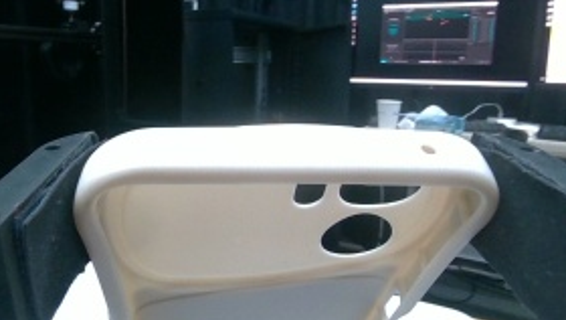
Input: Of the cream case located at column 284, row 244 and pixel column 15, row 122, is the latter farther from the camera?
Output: yes
